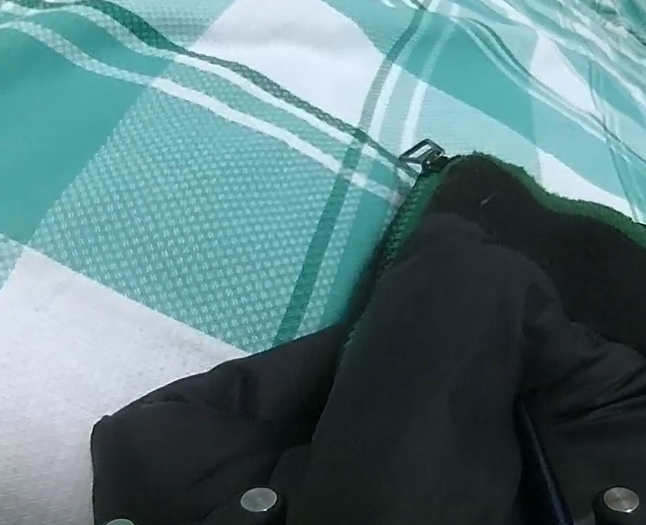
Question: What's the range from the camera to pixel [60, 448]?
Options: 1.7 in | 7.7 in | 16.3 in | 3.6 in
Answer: 3.6 in

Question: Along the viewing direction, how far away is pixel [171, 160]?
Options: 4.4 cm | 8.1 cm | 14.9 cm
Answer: 14.9 cm

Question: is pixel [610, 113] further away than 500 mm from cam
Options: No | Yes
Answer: No

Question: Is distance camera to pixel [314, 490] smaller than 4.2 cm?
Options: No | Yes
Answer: No

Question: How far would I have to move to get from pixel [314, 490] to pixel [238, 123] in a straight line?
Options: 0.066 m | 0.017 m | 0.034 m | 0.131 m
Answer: 0.131 m

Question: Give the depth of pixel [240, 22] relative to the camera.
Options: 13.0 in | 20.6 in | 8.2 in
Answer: 8.2 in

